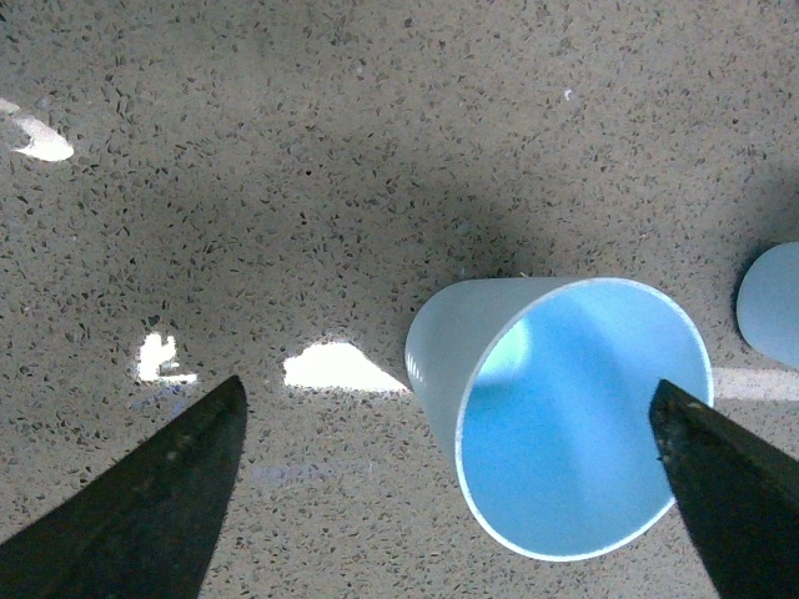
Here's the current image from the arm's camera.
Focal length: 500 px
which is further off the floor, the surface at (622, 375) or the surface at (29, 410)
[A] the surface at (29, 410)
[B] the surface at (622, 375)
B
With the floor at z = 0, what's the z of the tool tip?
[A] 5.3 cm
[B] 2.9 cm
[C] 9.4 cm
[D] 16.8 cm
C
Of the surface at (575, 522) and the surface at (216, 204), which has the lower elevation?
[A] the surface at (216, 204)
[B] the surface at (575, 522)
A
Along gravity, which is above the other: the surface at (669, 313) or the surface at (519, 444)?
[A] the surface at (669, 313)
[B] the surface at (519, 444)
A
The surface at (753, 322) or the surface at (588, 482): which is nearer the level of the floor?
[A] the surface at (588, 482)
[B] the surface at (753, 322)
B
